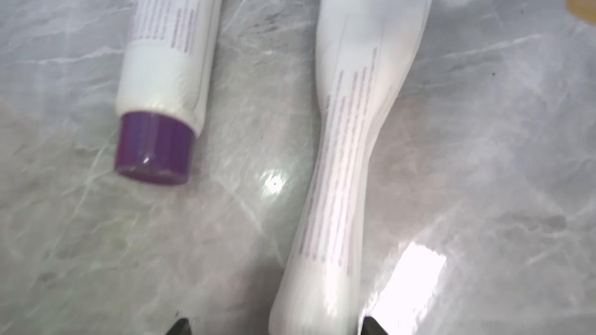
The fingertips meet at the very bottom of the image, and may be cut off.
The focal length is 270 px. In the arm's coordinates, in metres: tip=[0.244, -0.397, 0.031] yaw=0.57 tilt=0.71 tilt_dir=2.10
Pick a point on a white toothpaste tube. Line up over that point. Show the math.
White toothpaste tube: pixel (169, 51)
Where the gripper would land: (278, 321)
Error right in the image ≈ -0.043 m
Error up in the image ≈ 0.099 m
Image right, in the arm's axes = (cos(yaw), sin(yaw)) = (cos(0.57), sin(0.57)) = (0.842, 0.540)
Image up, in the arm's axes = (-sin(yaw), cos(yaw)) = (-0.540, 0.842)
Move = error right · image right + error up · image up = -0.043 · (0.842, 0.540) + 0.099 · (-0.540, 0.842) = (-0.090, 0.060) m
New position = tip + move = (0.244, -0.397) + (-0.090, 0.060) = (0.154, -0.337) m
Length of the move = √((-0.090)² + 0.060²) = 0.108 m
Lined up before moving (within 0.02 m)? 0.108 ≥ 0.02, so no
